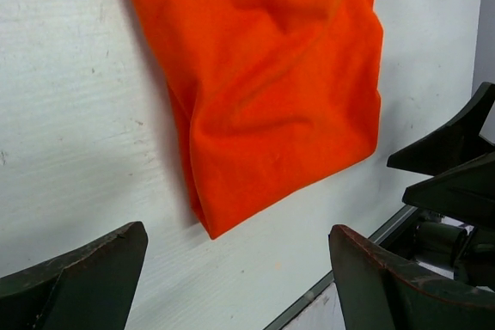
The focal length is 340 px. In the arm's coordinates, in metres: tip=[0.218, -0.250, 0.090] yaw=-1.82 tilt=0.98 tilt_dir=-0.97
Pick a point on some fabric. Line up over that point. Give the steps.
Fabric: pixel (270, 64)
Spot straight below the gripper: (152, 202)
Offset right in the image ~ 0.064 m
Offset up in the image ~ 0.081 m
Image right, in the arm's axes = (cos(yaw), sin(yaw)) = (cos(-1.82), sin(-1.82)) = (-0.247, -0.969)
Image up, in the arm's axes = (-sin(yaw), cos(yaw)) = (0.969, -0.247)
Move = offset right * image right + offset up * image up = 0.064 * (-0.247, -0.969) + 0.081 * (0.969, -0.247) = (0.063, -0.082) m
Target = tip + move = (0.218, -0.250) + (0.063, -0.082) = (0.281, -0.332) m
Length of the move = sqrt(0.063**2 + (-0.082)**2) = 0.103 m
Already lined up (within 0.02 m)? 0.103 >= 0.02, so no
